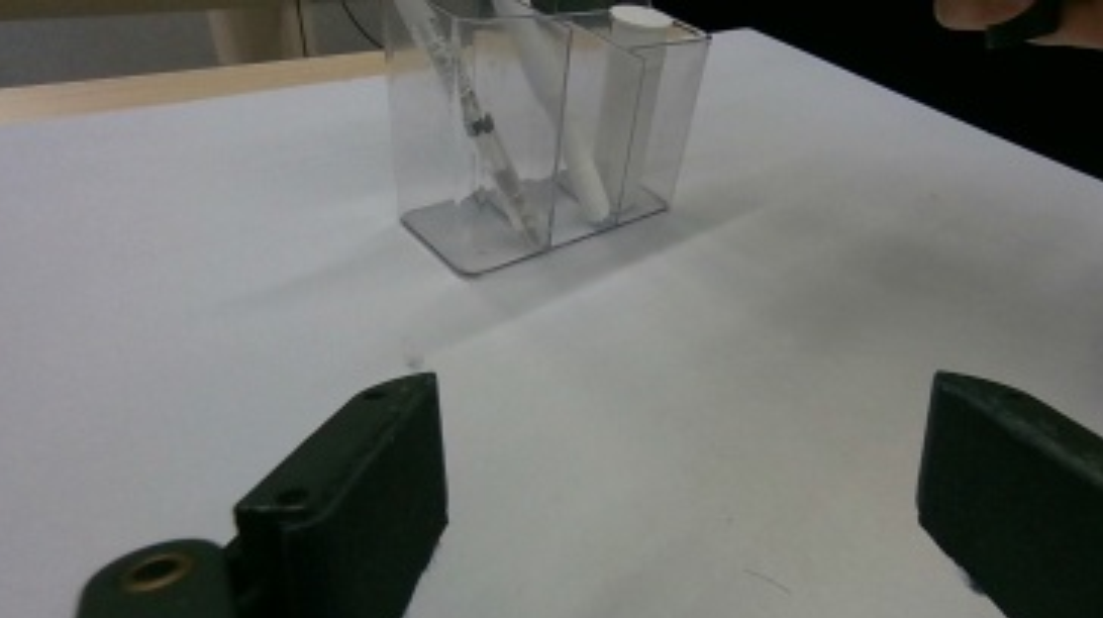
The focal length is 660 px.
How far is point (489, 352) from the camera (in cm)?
24.4
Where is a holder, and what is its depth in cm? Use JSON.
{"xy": [543, 98], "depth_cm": 24.2}
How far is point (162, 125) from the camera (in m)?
0.33
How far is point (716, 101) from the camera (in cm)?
47.4
